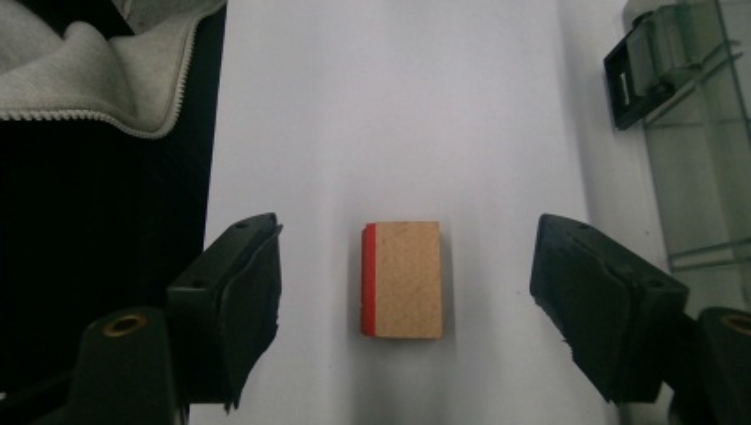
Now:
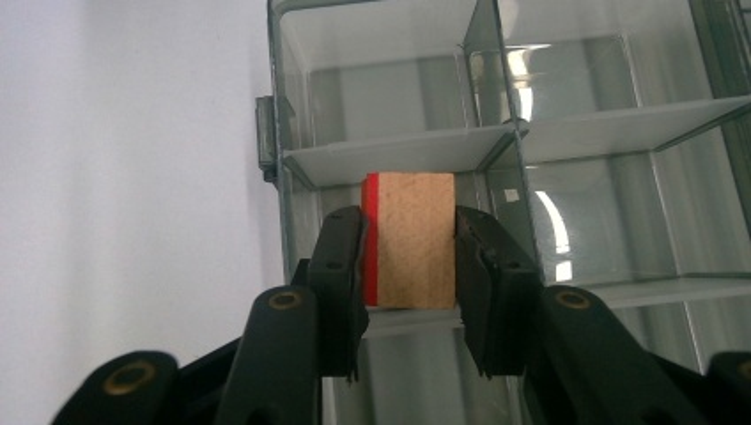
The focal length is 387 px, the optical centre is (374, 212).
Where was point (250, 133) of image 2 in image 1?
[562, 71]
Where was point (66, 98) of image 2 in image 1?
[366, 35]
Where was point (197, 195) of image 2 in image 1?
[508, 129]
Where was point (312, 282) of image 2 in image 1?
on the gripper
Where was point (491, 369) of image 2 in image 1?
on the gripper
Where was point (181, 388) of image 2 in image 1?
on the gripper
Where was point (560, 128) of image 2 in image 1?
out of view
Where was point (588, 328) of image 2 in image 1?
on the gripper
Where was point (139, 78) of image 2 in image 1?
[439, 17]
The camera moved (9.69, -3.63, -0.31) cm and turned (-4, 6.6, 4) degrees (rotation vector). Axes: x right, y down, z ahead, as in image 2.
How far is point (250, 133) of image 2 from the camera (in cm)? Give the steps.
Same point in image 1: (562, 71)
Lens distortion: small
With the camera's turn undone = (562, 71) rotated by (4, -6.6, -4) degrees = (503, 36)
Disparity in x = 503 − 250 = 253 px
Pixels from centre = 503 − 374 = 129 px
Depth = (focal length × move right − pixels from centre × move ahead) ÷ disparity = (387 × 9.69 − 129 × (-0.31)) ÷ 253 = (3750.03 − (-39.99)) ÷ 253 = 3790.02 ÷ 253 = 15.0 cm
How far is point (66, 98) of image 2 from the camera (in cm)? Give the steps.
Same point in image 1: (366, 35)
Lens distortion: small
With the camera's turn undone = (366, 35) rotated by (4, -6.6, -4) degrees = (306, 2)
Disparity in x = 306 − 66 = 240 px
Pixels from centre = 306 − 374 = -68 px
Depth = (focal length × move right − pixels from centre × move ahead) ÷ disparity = (387 × 9.69 − (-68) × (-0.31)) ÷ 240 = (3750.03 − 21.08) ÷ 240 = 3728.95 ÷ 240 = 15.5 cm
